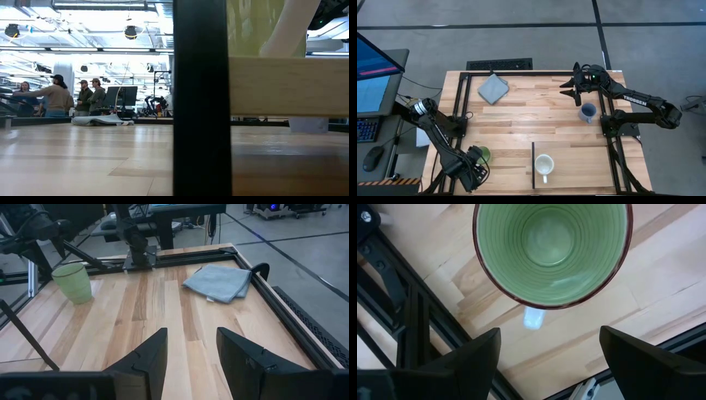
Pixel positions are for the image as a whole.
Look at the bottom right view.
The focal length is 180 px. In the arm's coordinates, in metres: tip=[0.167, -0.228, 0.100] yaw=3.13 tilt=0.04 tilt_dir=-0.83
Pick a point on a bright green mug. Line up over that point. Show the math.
Bright green mug: pixel (550, 253)
Spot straight below the gripper: (544, 291)
Gap right in the image ≈ 0.006 m
Gap up in the image ≈ 0.044 m
Image right, in the arm's axes = (cos(yaw), sin(yaw)) = (cos(3.13), sin(3.13)) = (-1.000, 0.012)
Image up, in the arm's axes = (-sin(yaw), cos(yaw)) = (-0.012, -1.000)
Move = gap right × image right + gap up × image up = 0.006 × (-1.000, 0.012) + 0.044 × (-0.012, -1.000) = (-0.007, -0.044) m
Goal = tip + move = (0.167, -0.228) + (-0.007, -0.044) = (0.160, -0.272) m
Length of the move = √((-0.007)² + (-0.044)²) = 0.045 m
Already lined up (within 0.02 m)? 0.045 ≥ 0.02, so no
